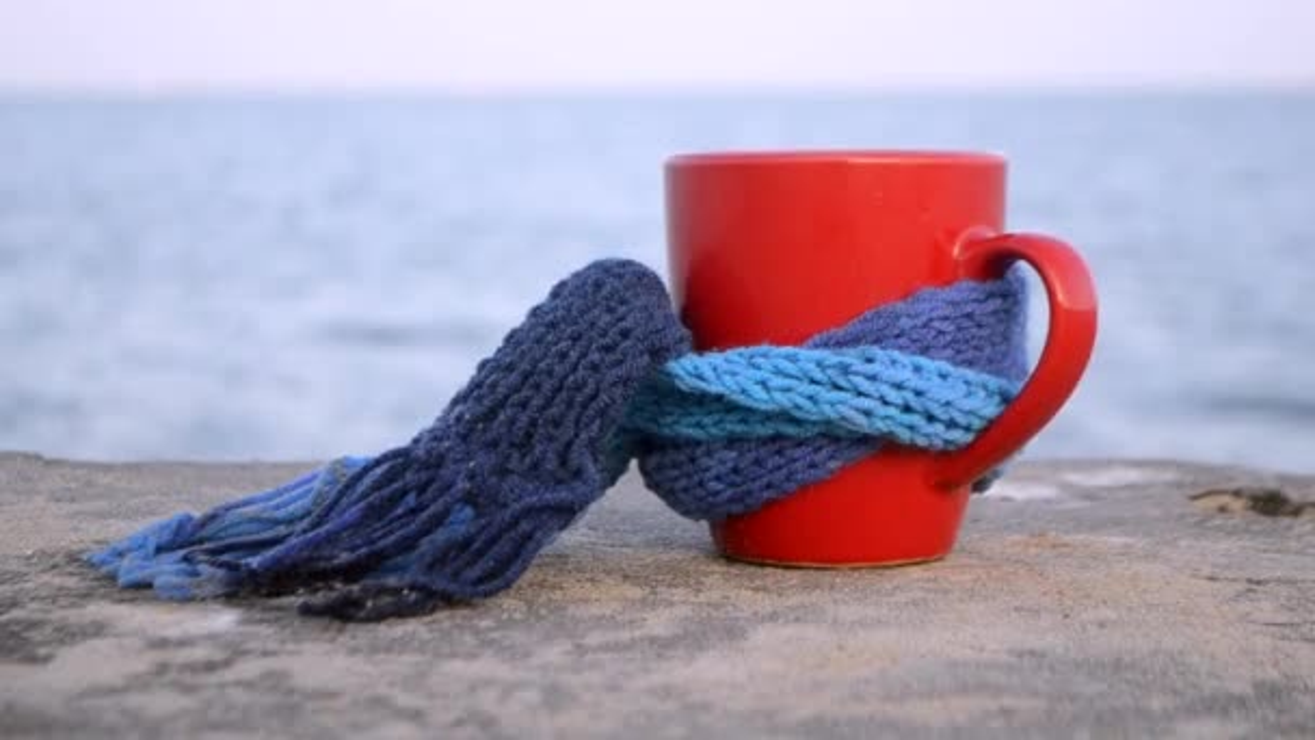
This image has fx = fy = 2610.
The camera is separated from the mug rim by 0.696 m.
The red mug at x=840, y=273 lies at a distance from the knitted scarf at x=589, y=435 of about 0.082 m.
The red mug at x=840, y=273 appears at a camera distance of 0.697 m.
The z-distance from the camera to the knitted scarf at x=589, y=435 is 0.673 m.
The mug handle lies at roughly 0.672 m from the camera.
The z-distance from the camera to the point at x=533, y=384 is 0.673 m.
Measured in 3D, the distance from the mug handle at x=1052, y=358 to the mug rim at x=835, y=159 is 0.079 m.
